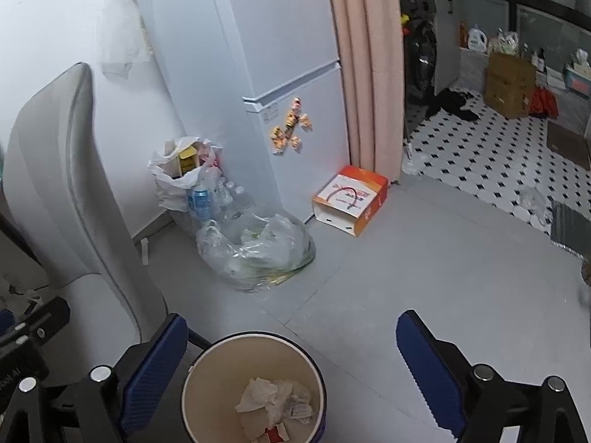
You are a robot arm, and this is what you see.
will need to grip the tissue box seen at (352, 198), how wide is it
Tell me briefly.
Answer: Roughly 9.0 in.
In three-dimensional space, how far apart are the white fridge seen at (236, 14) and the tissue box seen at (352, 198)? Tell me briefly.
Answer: roughly 31.0 in
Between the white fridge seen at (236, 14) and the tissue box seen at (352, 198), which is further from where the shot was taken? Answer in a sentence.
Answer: The tissue box is the more distant one.
